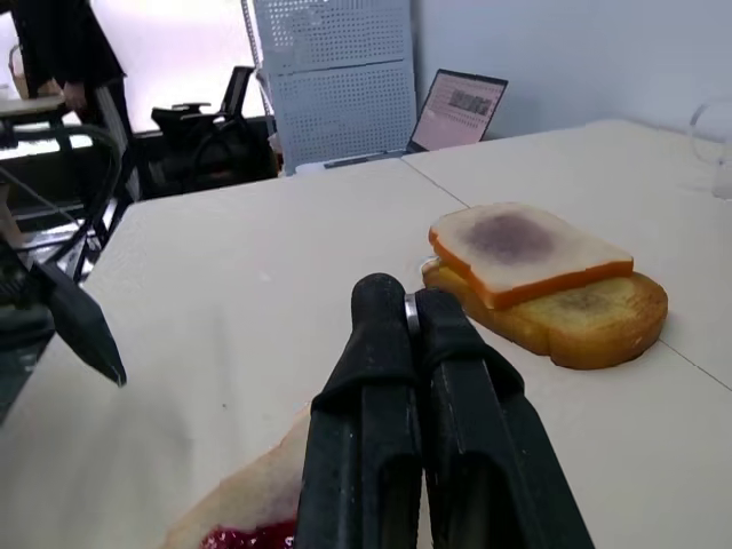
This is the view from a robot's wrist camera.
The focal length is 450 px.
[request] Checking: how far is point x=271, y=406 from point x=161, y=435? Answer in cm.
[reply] Looks like 5.8 cm.
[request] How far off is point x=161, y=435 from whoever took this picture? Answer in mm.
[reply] Estimated at 233 mm.
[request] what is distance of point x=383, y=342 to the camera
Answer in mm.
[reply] 71 mm, roughly.
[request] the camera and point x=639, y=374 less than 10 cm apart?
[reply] no
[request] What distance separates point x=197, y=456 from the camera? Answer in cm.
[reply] The depth is 21.9 cm.
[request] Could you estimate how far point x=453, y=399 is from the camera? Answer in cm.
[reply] That's 6.3 cm.
